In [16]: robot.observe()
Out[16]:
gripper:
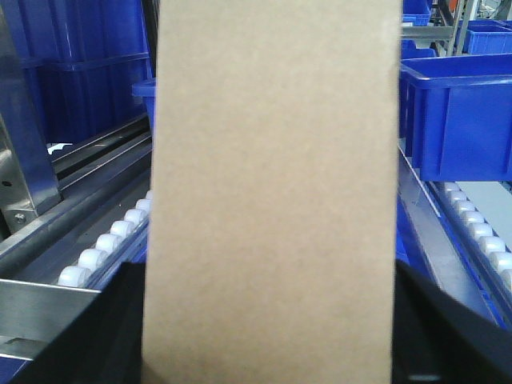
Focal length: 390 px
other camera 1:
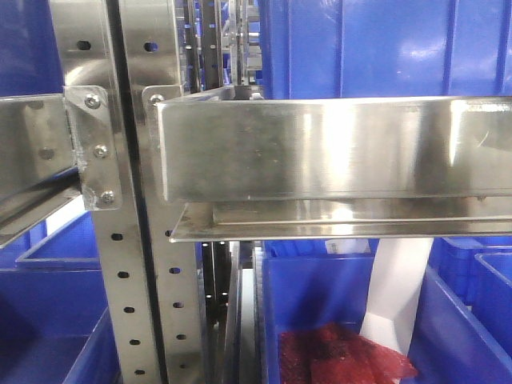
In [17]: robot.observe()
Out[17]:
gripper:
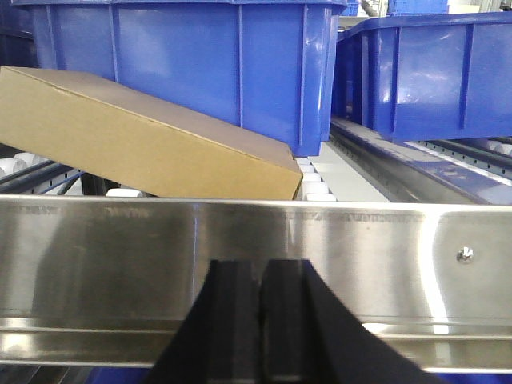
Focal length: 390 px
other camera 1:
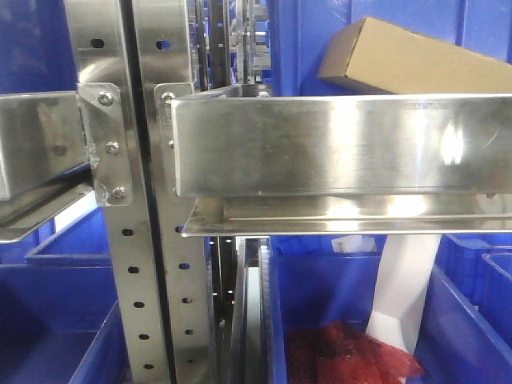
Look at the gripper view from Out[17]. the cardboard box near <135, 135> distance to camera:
289 millimetres
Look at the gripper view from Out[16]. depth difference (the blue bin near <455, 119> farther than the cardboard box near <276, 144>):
505 millimetres
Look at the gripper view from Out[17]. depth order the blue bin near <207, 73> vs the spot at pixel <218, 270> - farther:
the blue bin near <207, 73>
